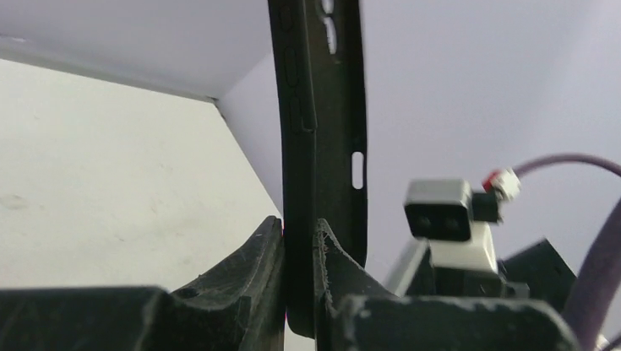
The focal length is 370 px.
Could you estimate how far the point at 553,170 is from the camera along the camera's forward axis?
0.694 m

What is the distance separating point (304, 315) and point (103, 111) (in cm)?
55.3

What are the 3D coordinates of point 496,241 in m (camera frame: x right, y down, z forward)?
(0.374, 0.134, 0.728)

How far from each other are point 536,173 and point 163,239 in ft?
2.224

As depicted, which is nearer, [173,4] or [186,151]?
[173,4]

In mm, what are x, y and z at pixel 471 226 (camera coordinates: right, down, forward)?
(108, 34, 242)

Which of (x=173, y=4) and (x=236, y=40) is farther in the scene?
(x=236, y=40)

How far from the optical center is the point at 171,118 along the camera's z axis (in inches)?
27.34

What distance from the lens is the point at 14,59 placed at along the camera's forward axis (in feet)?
1.575

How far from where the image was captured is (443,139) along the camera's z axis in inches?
29.60

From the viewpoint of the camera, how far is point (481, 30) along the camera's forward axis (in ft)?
2.373

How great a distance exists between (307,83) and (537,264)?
26.1 centimetres

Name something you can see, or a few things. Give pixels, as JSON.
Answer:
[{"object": "case", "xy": [320, 103]}]

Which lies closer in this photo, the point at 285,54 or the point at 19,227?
the point at 285,54

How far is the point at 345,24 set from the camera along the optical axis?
0.523 feet

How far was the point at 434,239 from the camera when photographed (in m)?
0.256

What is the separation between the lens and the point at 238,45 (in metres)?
0.786

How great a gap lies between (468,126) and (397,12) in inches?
11.15
